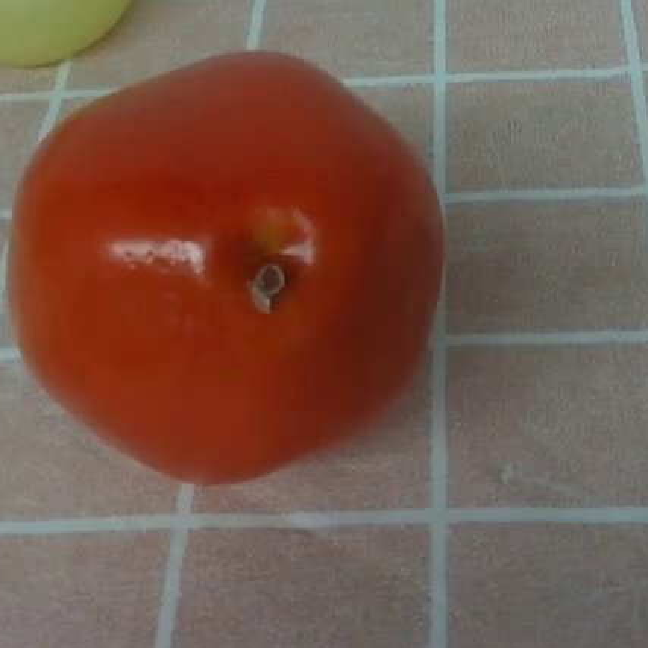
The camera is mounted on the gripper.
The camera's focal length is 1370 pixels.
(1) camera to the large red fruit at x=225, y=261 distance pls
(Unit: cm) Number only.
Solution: 21.7
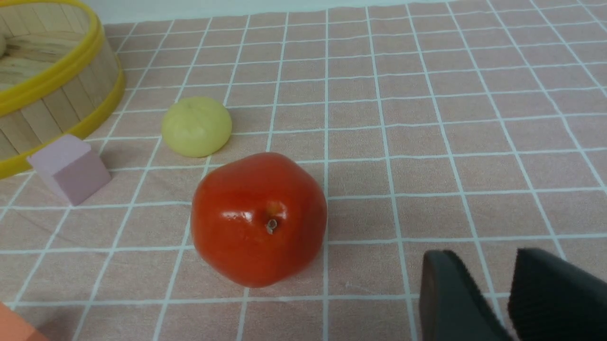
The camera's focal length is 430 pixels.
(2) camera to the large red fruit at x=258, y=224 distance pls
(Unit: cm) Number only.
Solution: 21.7
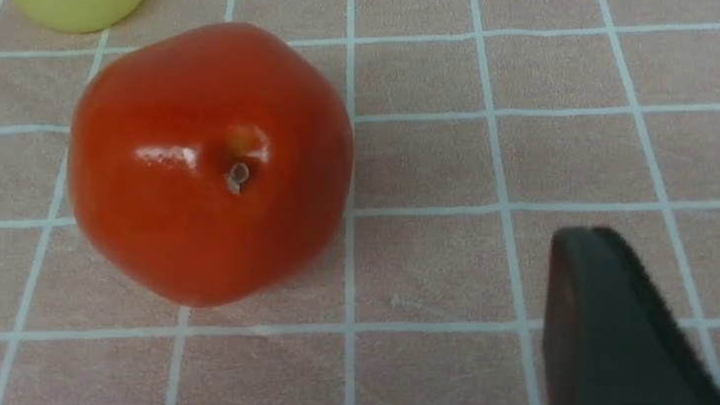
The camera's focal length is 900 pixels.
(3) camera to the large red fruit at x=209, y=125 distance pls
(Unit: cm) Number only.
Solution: 22.0
